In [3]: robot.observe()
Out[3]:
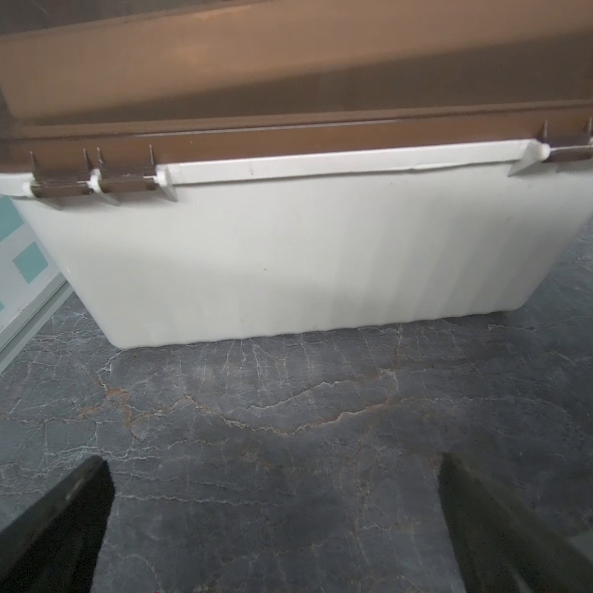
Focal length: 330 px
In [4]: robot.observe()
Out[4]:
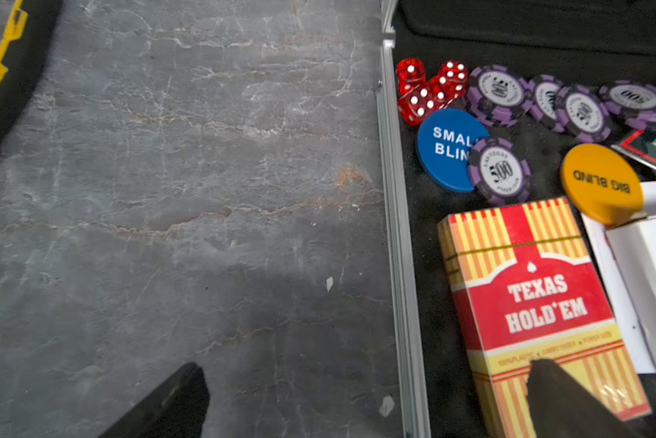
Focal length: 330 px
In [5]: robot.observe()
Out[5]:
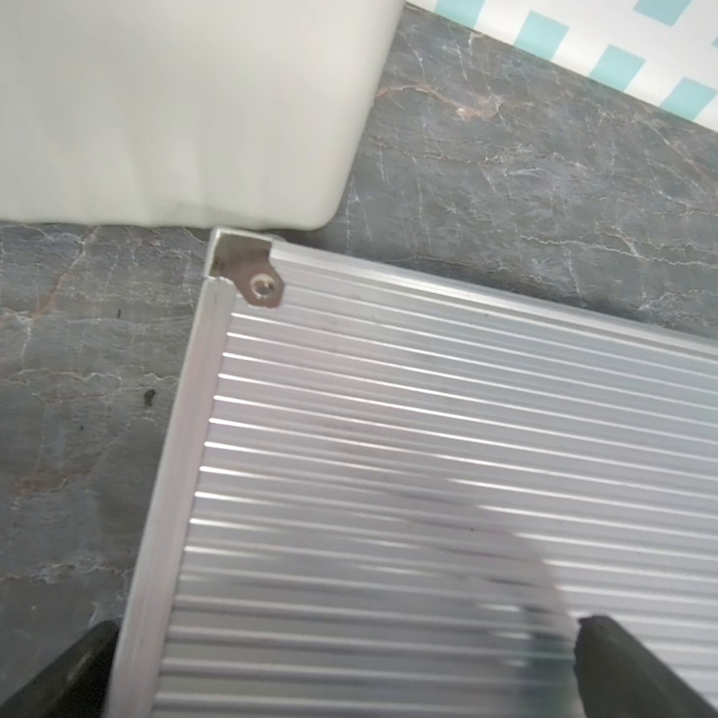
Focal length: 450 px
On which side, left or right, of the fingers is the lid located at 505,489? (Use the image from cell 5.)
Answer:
right
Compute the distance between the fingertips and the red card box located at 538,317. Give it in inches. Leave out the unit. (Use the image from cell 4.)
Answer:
3.5
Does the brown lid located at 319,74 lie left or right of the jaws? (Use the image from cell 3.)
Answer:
right
